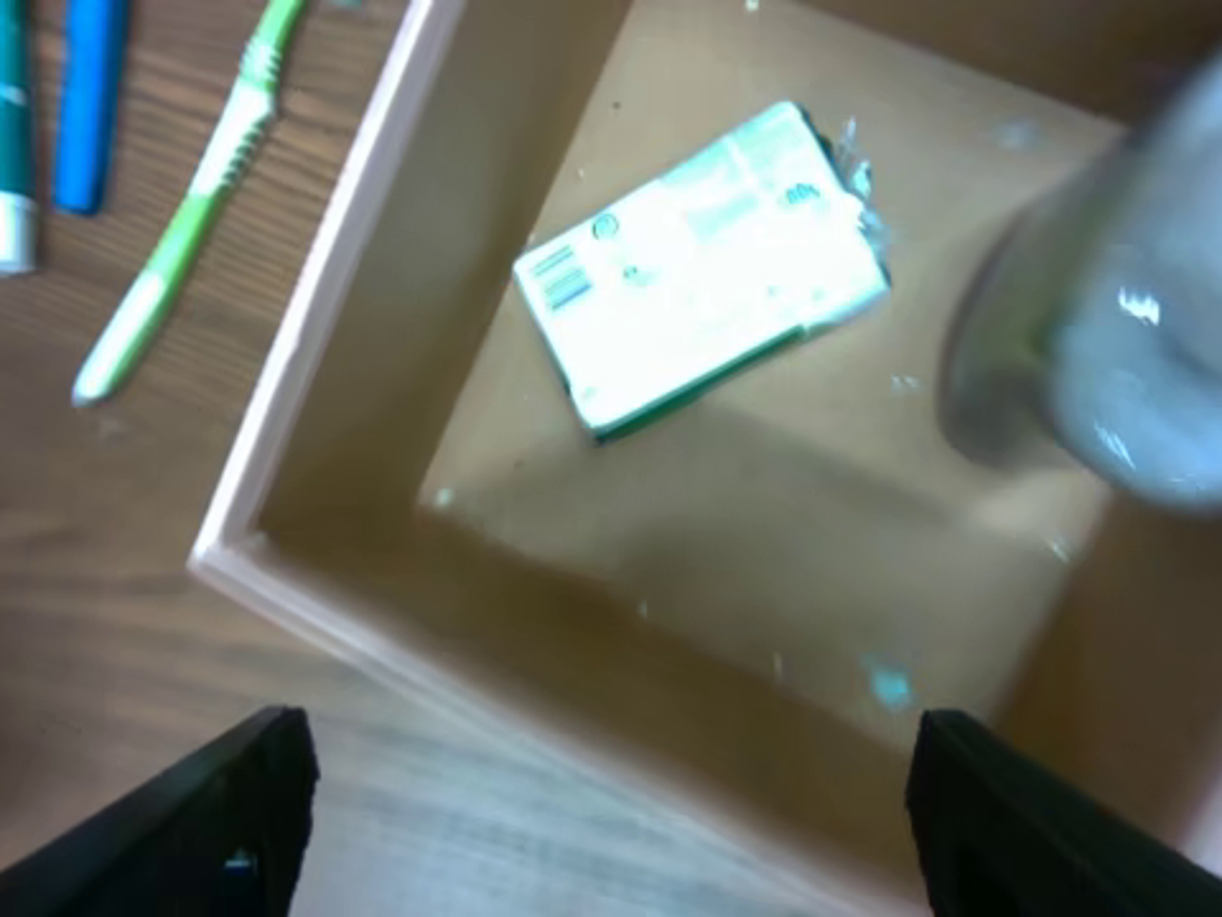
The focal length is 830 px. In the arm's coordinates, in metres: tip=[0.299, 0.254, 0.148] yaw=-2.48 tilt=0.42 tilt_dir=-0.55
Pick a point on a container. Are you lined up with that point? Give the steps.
Container: pixel (693, 599)
Spot straight below the gripper: (682, 556)
Offset right in the image: about 0.004 m
Offset up in the image: about -0.013 m
Image right, in the arm's axes = (cos(yaw), sin(yaw)) = (cos(-2.48), sin(-2.48)) = (-0.789, -0.614)
Image up, in the arm's axes = (-sin(yaw), cos(yaw)) = (0.614, -0.789)
Move = offset right * image right + offset up * image up = 0.004 * (-0.789, -0.614) + (-0.013) * (0.614, -0.789) = (-0.011, 0.008) m
Goal = tip + move = (0.299, 0.254) + (-0.011, 0.008) = (0.288, 0.262) m
Distance to move = sqrt((-0.011)^2 + 0.008^2) = 0.014 m
Lined up (within 0.02 m)? 0.014 < 0.02, so yes
